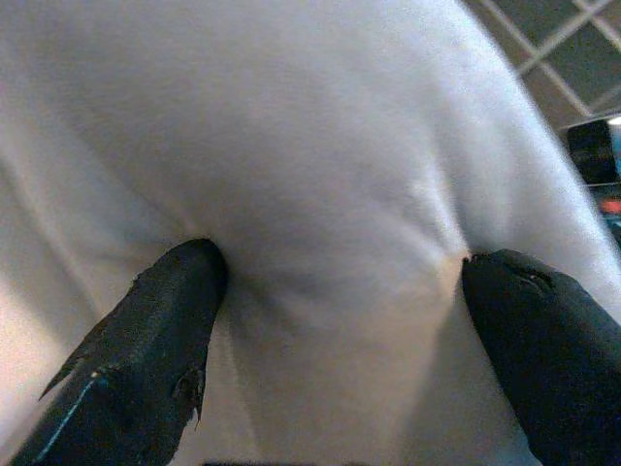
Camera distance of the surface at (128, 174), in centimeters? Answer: It's about 8.5 centimeters away.
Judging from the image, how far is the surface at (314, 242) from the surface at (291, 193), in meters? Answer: Just about 0.012 meters.
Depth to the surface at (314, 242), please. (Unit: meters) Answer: Around 0.084 meters.
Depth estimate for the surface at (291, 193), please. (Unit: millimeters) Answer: Maybe 79 millimeters.
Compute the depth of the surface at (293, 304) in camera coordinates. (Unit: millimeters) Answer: The depth is 91 millimeters.
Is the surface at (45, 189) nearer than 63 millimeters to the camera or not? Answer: no
